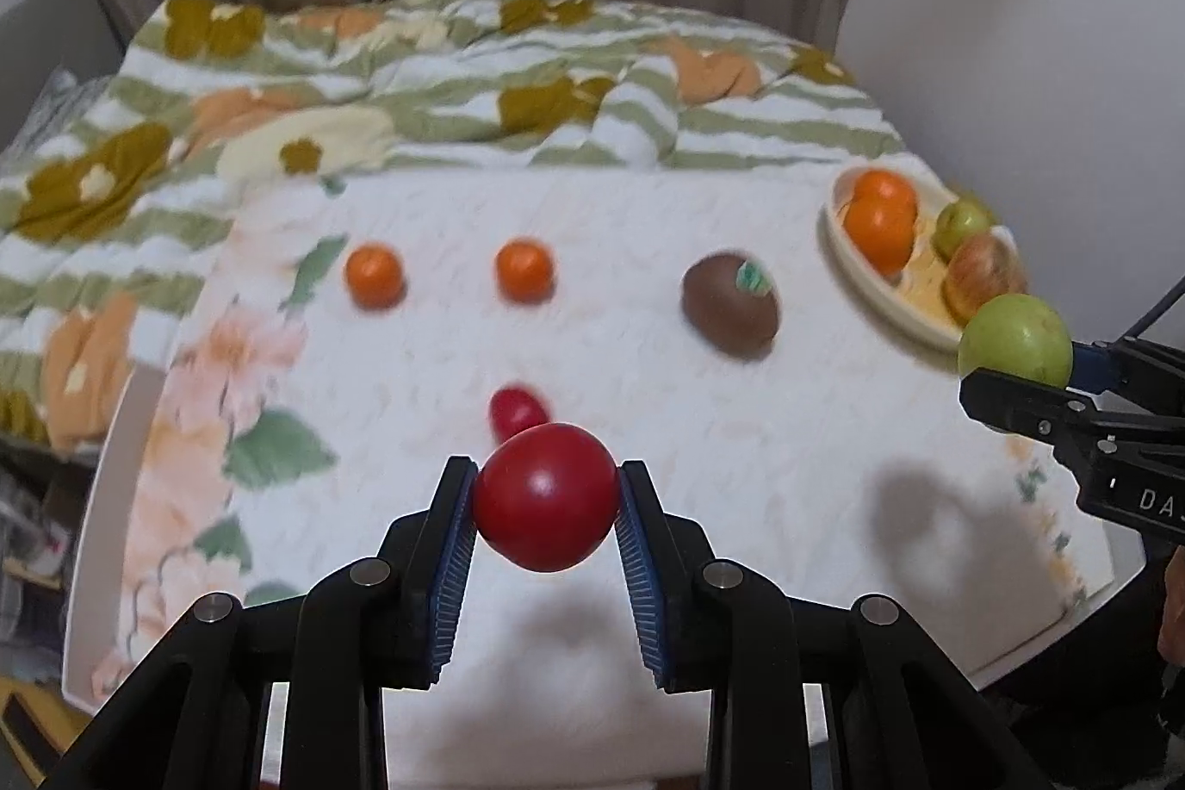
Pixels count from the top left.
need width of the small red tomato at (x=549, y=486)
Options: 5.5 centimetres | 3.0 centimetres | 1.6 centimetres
3.0 centimetres

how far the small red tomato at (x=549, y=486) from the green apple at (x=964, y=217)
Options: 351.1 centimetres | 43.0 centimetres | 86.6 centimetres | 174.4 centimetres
43.0 centimetres

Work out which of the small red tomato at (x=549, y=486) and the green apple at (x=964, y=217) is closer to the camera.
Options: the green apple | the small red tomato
the small red tomato

